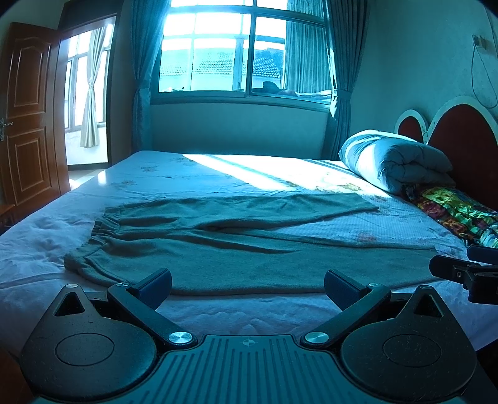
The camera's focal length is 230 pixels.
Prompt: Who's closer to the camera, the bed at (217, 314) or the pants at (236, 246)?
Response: the bed

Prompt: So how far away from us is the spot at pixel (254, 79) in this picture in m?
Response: 1.97 meters

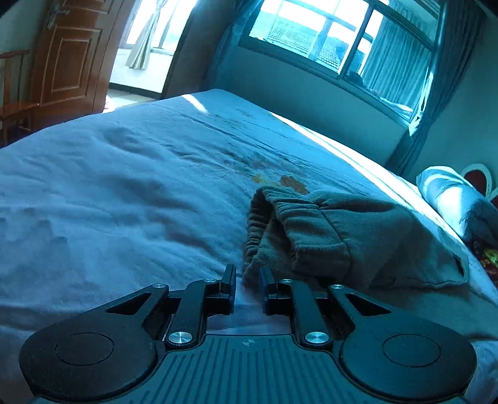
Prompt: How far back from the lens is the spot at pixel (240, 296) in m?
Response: 0.18 meters

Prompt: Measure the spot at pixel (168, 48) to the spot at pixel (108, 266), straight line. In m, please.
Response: 3.63 meters

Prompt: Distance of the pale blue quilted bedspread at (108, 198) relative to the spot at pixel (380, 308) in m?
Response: 0.24 meters

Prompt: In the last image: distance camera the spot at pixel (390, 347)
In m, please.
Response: 0.05 meters

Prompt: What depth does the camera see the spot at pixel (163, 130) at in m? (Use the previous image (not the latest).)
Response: 1.78 meters

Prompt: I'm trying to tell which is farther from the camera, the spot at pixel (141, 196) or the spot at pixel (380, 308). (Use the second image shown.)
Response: the spot at pixel (141, 196)

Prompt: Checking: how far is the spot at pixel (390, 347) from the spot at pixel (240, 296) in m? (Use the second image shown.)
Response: 0.14 meters

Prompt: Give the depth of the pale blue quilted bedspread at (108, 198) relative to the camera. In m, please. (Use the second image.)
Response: 0.21 meters

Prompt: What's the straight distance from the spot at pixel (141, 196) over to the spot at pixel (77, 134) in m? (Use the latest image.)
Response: 0.18 meters

